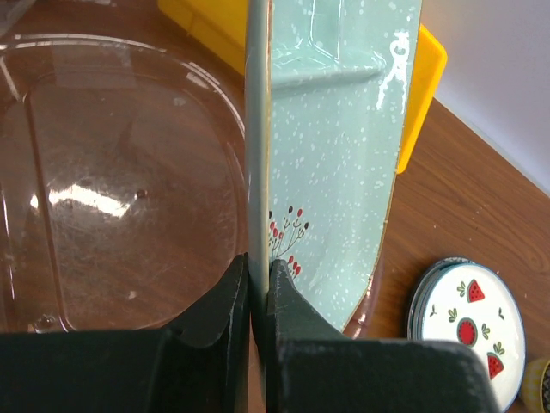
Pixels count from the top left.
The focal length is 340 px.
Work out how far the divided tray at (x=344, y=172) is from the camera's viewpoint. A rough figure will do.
19 cm
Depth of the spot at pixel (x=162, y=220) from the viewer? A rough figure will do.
35 cm
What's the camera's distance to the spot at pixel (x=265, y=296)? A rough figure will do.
11 cm
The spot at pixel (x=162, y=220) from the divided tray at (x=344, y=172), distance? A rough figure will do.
23 cm
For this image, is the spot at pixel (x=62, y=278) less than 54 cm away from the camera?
yes
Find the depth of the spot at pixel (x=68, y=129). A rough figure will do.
33 cm
